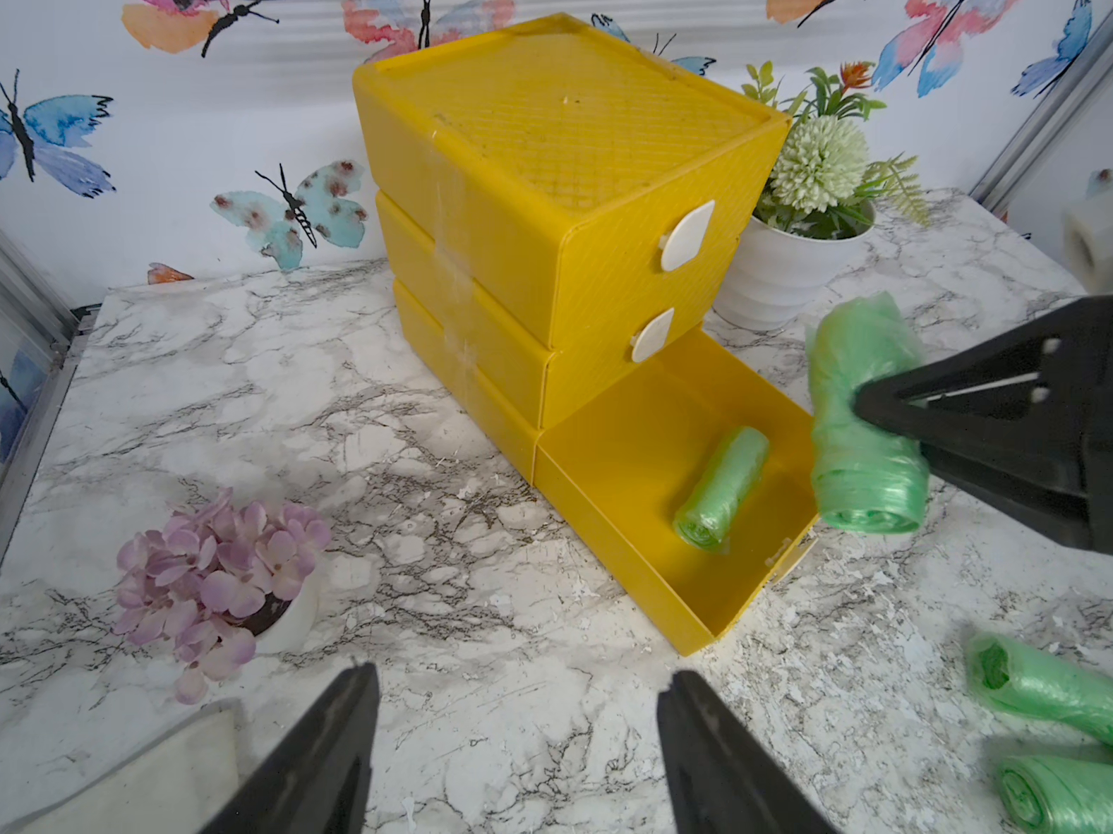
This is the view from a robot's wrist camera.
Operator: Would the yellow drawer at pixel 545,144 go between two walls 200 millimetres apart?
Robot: no
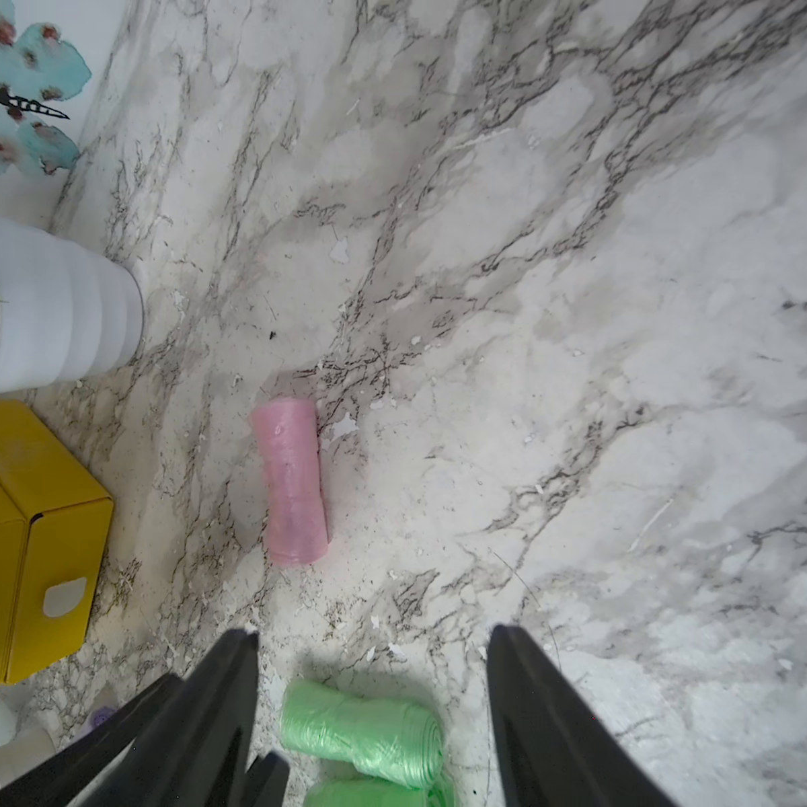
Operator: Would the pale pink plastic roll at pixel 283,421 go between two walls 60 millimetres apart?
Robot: yes
